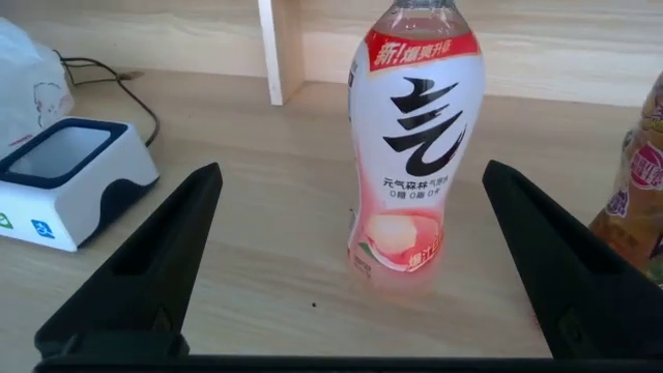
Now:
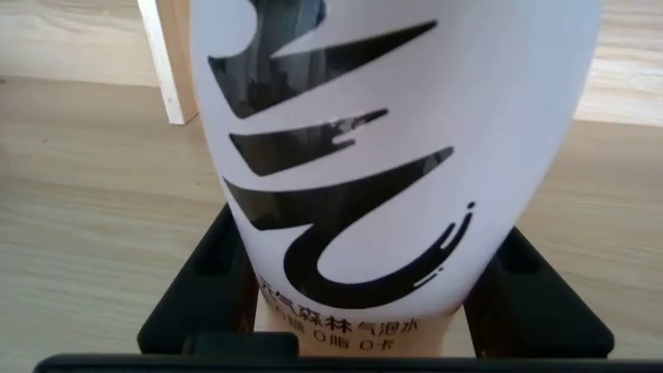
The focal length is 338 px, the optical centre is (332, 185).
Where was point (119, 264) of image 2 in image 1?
[263, 190]
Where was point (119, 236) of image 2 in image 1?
[258, 175]
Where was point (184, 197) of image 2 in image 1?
[293, 154]
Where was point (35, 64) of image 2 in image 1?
[164, 59]
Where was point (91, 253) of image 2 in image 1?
[244, 184]
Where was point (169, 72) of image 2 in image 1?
[272, 66]
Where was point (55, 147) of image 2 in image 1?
[198, 120]
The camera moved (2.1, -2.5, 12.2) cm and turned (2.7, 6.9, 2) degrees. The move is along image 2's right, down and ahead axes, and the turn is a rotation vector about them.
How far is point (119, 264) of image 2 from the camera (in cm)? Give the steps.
In image 1: (263, 190)
Lens distortion: small
Corrected for the turn = (263, 190) rotated by (-2.7, -6.9, -2) degrees = (220, 210)
Parallax in x = 220 - 119 = 101 px
Pixels from centre = 220 - 332 = -112 px
Depth = (focal length * move right - pixels from centre * move ahead) / parallax = (338 * 2.1 - (-112) * 12.2) / 101 = (709.8 - (-1366.4)) / 101 = 2076.2 / 101 = 20.6 cm
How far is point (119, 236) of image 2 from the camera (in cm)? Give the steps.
In image 1: (258, 175)
Lens distortion: small
Corrected for the turn = (258, 175) rotated by (-2.7, -6.9, -2) degrees = (214, 194)
Parallax in x = 214 - 119 = 95 px
Pixels from centre = 214 - 332 = -118 px
Depth = (focal length * move right - pixels from centre * move ahead) / parallax = (338 * 2.1 - (-118) * 12.2) / 95 = (709.8 - (-1439.6)) / 95 = 2149.4 / 95 = 22.6 cm
